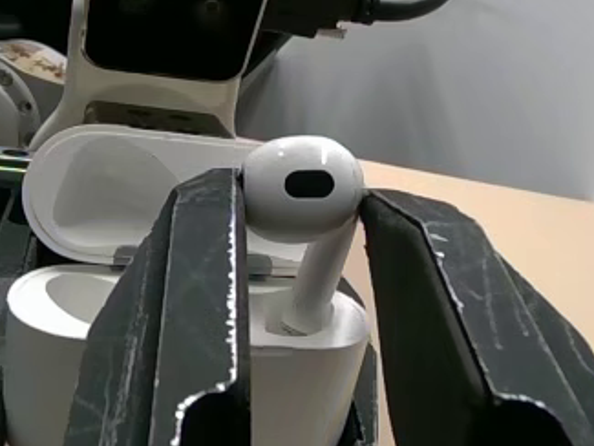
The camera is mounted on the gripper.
nearer of point (125, 276) and point (57, 269)	point (125, 276)
point (216, 148) depth	15.0 centimeters
depth reading for point (196, 264)	7.2 centimeters
closest between point (238, 373) and point (42, 287)	point (238, 373)
Distance (point (216, 148), point (238, 373))	9.3 centimeters
depth reading for point (192, 194)	8.7 centimeters
distance from point (192, 194) to point (42, 287)	3.9 centimeters
